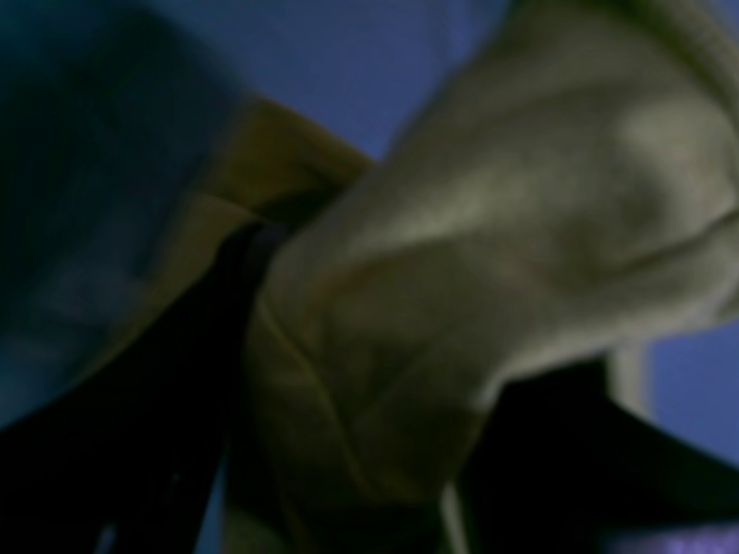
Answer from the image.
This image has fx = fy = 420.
Report the depth value at pixel (58, 140). Answer in m. Return JSON. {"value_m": 0.205}
Pixel (3, 375) vs pixel (399, 33): is the first one farther from the camera? Return JSON. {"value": false}
Tell me the distance between the camera and pixel (335, 45). Answer in m. Return JSON. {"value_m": 0.225}
Estimate depth: pixel (214, 65). Answer in m. Return JSON. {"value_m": 0.217}
i need the depth for pixel (726, 388)
Answer in m. Return JSON. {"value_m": 0.220}
Where along the depth axis is pixel (17, 324), counting from the camera, in m? Return JSON. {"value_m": 0.192}
Determine the distance from pixel (3, 375) to pixel (726, 388). Answer in m. Return JSON. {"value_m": 0.353}
For the log: distance between pixel (399, 33) and pixel (17, 324), in m? Return JSON. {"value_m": 0.246}
